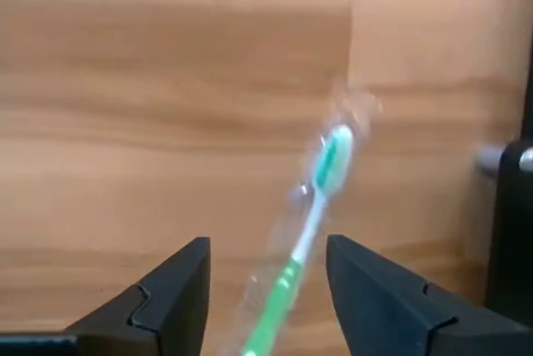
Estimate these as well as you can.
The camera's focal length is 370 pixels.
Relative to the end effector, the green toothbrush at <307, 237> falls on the right.
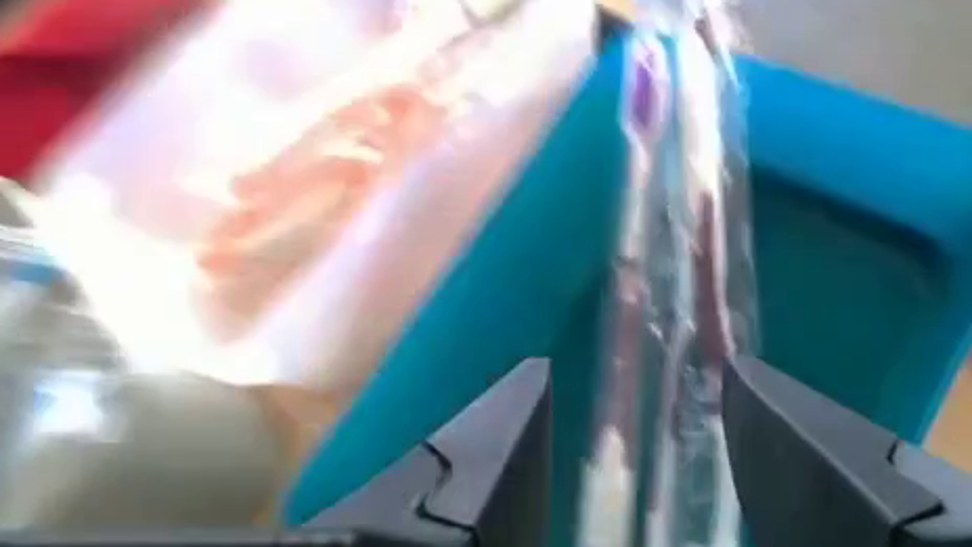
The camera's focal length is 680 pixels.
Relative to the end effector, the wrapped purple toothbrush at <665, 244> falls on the right.
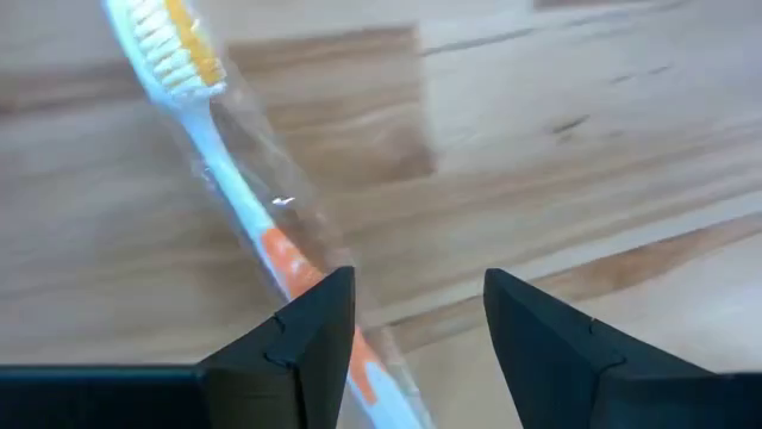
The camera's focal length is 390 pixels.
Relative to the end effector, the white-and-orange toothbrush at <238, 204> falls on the left.
